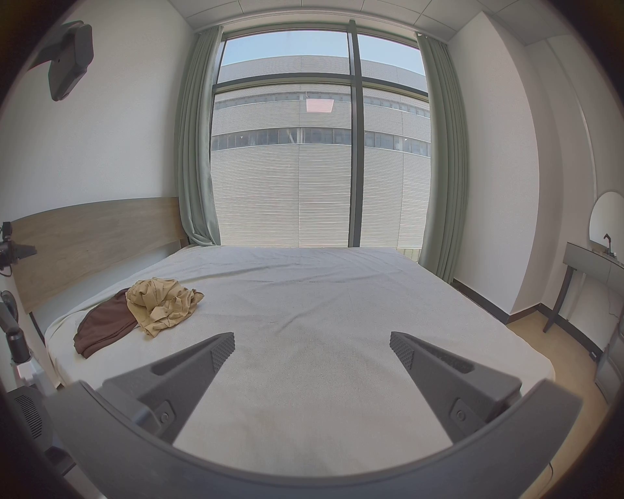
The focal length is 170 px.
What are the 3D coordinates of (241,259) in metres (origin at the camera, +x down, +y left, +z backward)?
(0.070, 0.492, -1.118)

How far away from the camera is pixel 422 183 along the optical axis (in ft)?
4.641

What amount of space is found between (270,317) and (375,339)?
0.349 meters

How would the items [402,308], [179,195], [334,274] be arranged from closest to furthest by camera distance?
1. [402,308]
2. [334,274]
3. [179,195]

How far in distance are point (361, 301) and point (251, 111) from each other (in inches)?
72.86

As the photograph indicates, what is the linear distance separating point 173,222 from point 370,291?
1633mm

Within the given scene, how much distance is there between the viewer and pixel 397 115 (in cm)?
126.8

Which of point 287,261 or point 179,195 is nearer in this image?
point 287,261

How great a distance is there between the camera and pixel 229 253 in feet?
4.119

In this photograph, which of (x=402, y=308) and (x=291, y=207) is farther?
(x=291, y=207)

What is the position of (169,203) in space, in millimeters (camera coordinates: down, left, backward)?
(-405, 1242, -1166)

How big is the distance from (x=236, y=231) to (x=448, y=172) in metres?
2.141

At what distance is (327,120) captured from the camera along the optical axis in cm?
135.4

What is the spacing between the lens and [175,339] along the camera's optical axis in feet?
1.296

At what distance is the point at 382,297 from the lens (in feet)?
2.199

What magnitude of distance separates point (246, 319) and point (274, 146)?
4.860 ft

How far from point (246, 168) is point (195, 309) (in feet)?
4.379

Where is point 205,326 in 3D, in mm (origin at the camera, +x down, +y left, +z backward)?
(257, 357, -474)

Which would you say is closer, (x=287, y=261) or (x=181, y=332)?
(x=181, y=332)

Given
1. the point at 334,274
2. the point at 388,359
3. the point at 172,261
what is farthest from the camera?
the point at 172,261

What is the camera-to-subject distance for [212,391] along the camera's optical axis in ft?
0.885

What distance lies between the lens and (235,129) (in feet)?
4.356

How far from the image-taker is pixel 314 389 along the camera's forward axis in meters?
0.305
